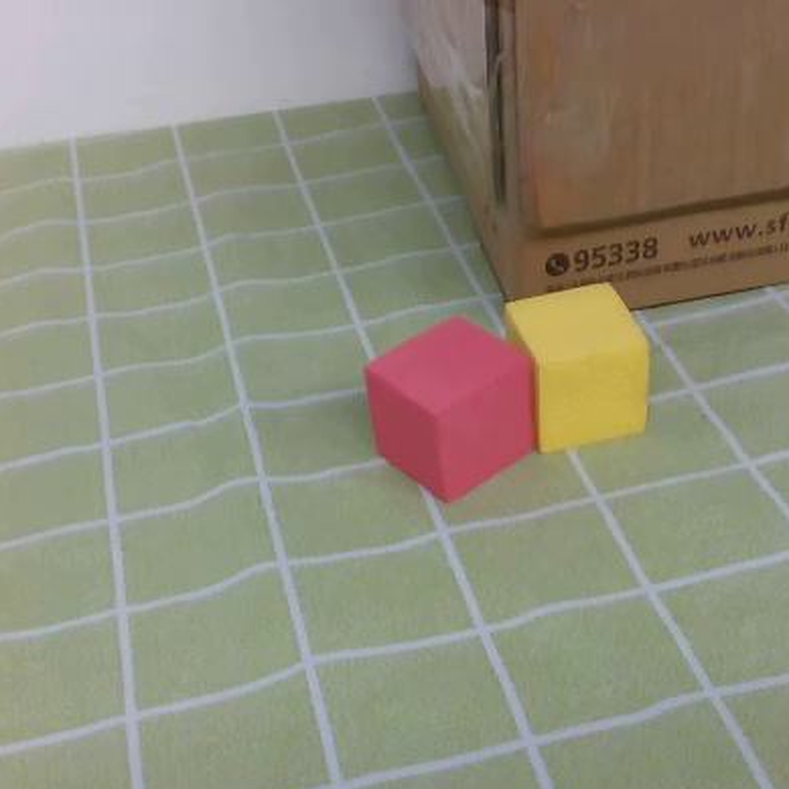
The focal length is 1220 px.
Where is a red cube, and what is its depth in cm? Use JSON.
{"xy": [451, 394], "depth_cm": 36.1}
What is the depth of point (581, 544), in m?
0.361
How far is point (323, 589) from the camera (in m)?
0.355
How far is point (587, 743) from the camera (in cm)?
30.7
